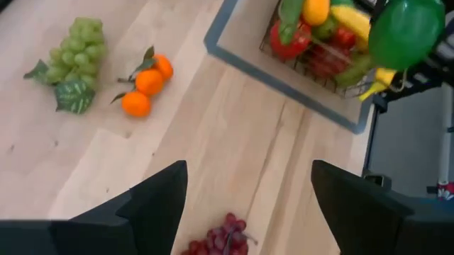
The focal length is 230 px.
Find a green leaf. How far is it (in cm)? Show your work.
Position in the image: (74, 94)
Edge pixels: (74, 80), (74, 112)
Span in pixels = 112 - 80 = 32 px
Actual span ≈ 4.7 cm
Depth = focal length × actual span / span in pixels = 230 × 4.7 / 32 = 33.8 cm
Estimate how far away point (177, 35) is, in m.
0.434
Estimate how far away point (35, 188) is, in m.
0.314
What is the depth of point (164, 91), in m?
0.403
